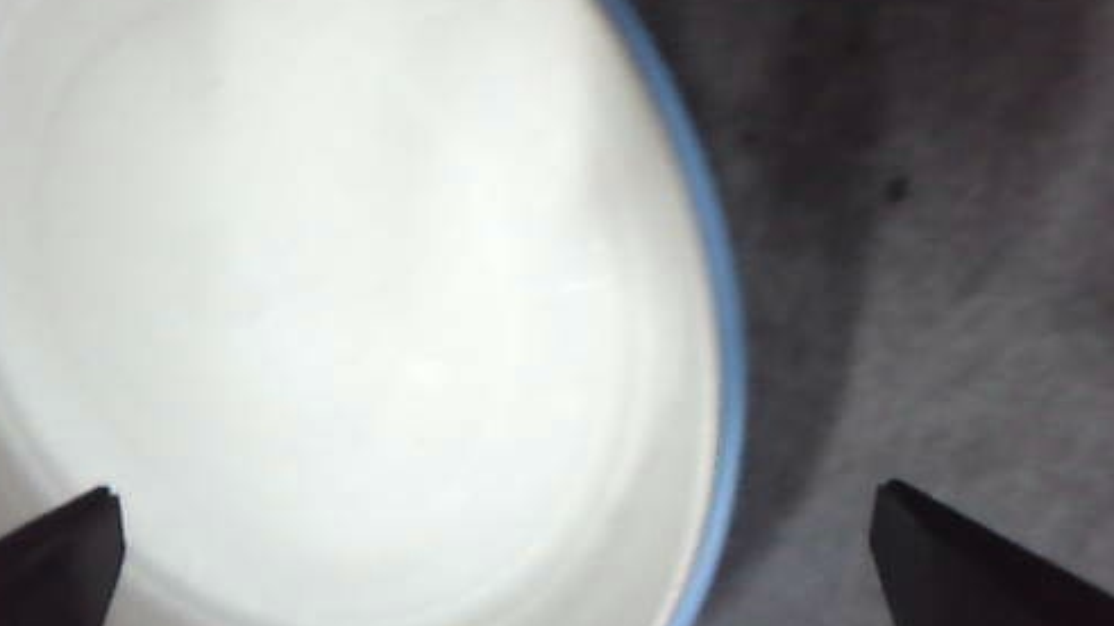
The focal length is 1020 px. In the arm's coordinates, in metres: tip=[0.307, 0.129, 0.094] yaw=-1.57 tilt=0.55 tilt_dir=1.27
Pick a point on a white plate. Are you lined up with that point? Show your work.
White plate: pixel (255, 252)
Going straight down, the gripper lands at: (680, 383)
Gap right in the image: about -0.092 m
Gap up in the image: about 0.012 m
Image right, in the arm's axes = (cos(yaw), sin(yaw)) = (cos(-1.57), sin(-1.57)) = (0.001, -1.000)
Image up, in the arm's axes = (-sin(yaw), cos(yaw)) = (1.000, 0.001)
Move = gap right * image right + gap up * image up = -0.092 * (0.001, -1.000) + 0.012 * (1.000, 0.001) = (0.012, 0.092) m
Goal = tip + move = (0.307, 0.129) + (0.012, 0.092) = (0.319, 0.221) m
Length of the move = sqrt(0.012^2 + 0.092^2) = 0.093 m
Lined up (within 0.02 m)? 0.093 >= 0.02, so no
